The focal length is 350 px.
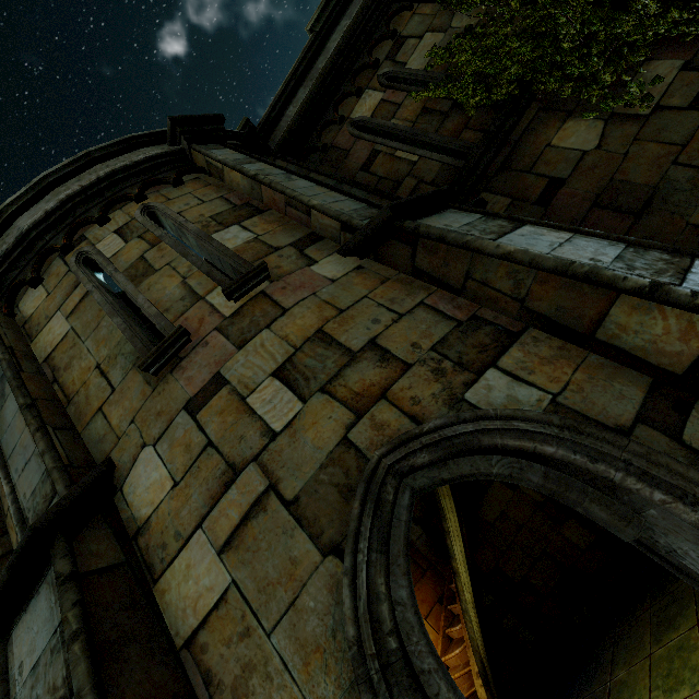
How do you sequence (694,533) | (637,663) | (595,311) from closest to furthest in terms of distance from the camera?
(694,533)
(595,311)
(637,663)

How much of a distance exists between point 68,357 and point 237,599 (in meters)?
3.27

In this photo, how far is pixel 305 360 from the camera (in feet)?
9.34

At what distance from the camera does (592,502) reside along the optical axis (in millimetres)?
2047

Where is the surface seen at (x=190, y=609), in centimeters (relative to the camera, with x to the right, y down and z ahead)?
(-102, 168, 225)

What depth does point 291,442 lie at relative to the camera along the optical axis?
2.47m

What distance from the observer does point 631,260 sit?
7.94 feet

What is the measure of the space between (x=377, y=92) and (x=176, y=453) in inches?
257

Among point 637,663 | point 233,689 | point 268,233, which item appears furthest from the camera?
point 637,663

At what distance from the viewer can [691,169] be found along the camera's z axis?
3.61m

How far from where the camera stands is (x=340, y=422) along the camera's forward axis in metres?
2.45

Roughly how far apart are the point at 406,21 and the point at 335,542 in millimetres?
8113

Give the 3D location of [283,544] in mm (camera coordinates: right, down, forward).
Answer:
(-407, 1200, 2150)

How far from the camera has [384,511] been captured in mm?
2033

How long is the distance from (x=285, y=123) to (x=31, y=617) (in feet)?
25.3

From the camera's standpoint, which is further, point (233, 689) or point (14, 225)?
point (14, 225)

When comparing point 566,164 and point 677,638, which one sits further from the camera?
point 677,638

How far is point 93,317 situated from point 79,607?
2.99 m

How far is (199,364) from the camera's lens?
3.15 m

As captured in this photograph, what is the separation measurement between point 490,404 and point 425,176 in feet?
13.9

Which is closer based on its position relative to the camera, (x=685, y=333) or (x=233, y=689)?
(x=233, y=689)

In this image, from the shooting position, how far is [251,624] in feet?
6.73

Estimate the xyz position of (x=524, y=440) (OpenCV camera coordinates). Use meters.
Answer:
(1.04, 0.54, 2.08)
